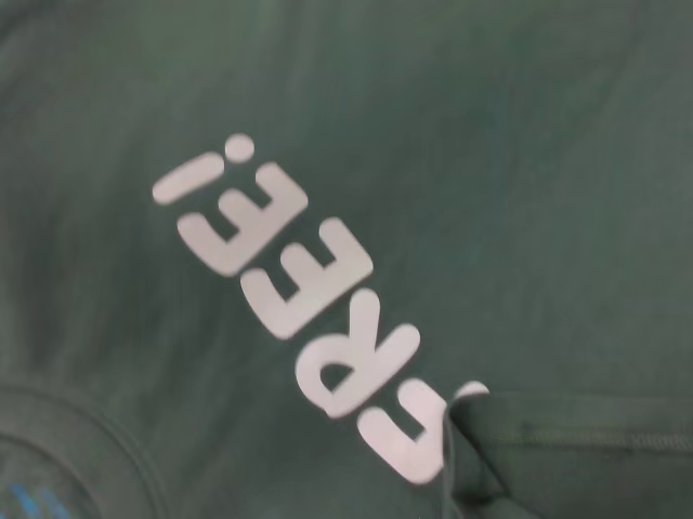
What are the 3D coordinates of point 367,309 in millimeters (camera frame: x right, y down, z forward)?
(6, 20, 275)

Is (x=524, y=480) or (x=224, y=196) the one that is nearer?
(x=524, y=480)

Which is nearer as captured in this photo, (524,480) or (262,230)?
(524,480)

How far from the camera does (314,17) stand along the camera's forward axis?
1.103 feet

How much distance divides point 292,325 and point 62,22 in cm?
20.9

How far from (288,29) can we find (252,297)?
14.4 centimetres

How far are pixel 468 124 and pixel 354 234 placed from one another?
76 mm

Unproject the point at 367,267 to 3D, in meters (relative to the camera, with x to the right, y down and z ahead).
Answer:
(0.006, 0.002, 0.282)

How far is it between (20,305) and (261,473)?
0.422ft

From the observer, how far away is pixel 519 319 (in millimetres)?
270

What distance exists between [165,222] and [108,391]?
7.8 cm

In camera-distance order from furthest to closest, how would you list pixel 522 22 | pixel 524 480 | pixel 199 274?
pixel 522 22
pixel 199 274
pixel 524 480

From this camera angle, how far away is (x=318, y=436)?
0.257m

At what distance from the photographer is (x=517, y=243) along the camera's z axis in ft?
0.926

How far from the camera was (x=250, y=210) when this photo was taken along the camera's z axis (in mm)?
296

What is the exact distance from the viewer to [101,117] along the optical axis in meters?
0.321

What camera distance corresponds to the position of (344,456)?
10.00 inches

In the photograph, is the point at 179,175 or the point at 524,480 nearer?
the point at 524,480

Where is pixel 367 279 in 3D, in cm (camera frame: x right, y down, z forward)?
(0.6, 0.7, 28.0)

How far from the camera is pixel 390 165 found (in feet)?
0.985

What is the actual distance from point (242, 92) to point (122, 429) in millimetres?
165

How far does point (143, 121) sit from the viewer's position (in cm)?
31.9

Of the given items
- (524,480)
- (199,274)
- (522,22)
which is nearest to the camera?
(524,480)
